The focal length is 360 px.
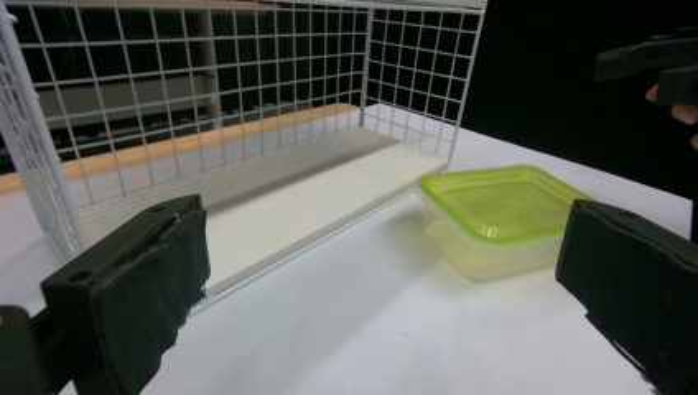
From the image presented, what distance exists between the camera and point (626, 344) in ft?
0.240

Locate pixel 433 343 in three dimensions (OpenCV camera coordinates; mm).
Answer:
(55, 95, 233)

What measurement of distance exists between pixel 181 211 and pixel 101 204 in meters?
0.294

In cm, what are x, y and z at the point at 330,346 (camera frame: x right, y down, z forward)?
(-1.2, 9.4, 22.5)

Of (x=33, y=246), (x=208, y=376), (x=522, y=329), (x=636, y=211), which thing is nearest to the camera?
(x=208, y=376)

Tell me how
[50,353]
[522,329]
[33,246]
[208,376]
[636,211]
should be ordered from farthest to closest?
[636,211] > [33,246] > [522,329] > [208,376] > [50,353]

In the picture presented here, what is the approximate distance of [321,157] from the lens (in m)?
0.437

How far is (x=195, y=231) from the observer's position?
8.3 centimetres

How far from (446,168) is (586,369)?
28.9 centimetres

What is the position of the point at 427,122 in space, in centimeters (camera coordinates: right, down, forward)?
(14.0, -13.5, 64.1)

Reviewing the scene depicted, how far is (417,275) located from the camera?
0.945 ft

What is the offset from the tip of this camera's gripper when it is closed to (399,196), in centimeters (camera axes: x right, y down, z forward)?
(4.5, -0.9, 28.0)

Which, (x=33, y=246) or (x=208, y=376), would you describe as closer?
(x=208, y=376)

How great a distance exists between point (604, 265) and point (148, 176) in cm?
38.4

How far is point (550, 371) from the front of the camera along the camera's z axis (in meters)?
0.221

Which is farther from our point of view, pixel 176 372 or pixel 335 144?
pixel 335 144

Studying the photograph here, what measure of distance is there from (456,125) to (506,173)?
12.0cm

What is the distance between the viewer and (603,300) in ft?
0.257

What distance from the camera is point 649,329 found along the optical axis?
6.8 cm

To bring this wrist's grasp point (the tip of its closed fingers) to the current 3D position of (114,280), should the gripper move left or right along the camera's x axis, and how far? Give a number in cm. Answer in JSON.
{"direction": "left", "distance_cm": 4.7}

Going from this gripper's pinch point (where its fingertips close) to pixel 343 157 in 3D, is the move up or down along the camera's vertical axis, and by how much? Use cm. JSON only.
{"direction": "up", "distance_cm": 5.8}

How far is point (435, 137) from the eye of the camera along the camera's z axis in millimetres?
572

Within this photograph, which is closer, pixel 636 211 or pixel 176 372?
pixel 176 372

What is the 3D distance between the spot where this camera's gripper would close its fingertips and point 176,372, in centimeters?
16.6

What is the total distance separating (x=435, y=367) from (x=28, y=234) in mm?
328

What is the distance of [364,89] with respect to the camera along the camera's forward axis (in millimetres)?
536

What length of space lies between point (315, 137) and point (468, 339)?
35.7 cm
